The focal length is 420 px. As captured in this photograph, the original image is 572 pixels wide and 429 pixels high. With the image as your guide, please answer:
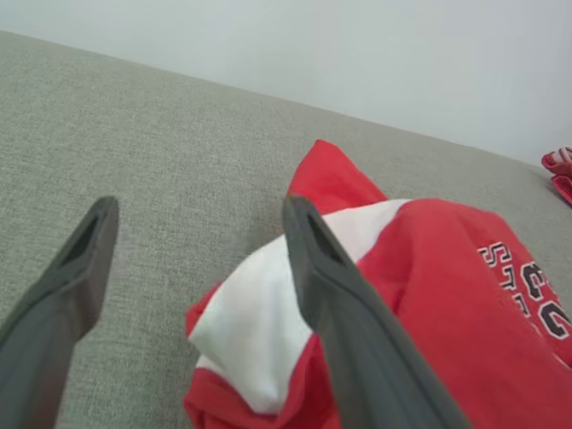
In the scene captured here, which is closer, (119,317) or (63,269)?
(63,269)

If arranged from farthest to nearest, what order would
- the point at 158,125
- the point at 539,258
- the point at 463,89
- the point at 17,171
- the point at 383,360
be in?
the point at 463,89
the point at 539,258
the point at 158,125
the point at 17,171
the point at 383,360

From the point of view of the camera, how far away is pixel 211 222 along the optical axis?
0.24 m

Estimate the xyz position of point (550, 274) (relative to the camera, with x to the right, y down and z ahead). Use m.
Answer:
(0.179, 0.040, 0.330)

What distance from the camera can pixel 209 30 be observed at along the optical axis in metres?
0.53

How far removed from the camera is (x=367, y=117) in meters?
0.65

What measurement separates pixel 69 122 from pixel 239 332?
20.8 cm

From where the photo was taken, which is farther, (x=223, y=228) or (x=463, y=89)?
(x=463, y=89)

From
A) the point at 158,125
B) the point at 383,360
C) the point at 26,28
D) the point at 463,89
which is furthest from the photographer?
the point at 463,89

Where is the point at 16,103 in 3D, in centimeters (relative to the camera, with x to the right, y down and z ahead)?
(-18.6, -7.6, 25.2)

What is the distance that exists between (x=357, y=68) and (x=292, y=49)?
0.322ft

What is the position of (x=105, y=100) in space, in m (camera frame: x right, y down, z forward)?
(-0.138, -0.088, 0.296)

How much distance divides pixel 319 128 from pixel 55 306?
344 millimetres

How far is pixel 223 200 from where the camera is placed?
0.830ft

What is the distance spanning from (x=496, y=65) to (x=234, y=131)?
478mm

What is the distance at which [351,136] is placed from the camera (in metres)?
0.40

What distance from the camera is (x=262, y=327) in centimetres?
12.8

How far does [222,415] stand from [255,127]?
0.25 meters

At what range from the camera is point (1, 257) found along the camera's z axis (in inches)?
6.70

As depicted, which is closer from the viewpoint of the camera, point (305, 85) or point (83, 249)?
point (83, 249)

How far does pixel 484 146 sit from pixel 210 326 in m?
0.69

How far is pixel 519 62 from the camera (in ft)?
2.09

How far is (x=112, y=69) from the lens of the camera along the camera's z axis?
0.35m
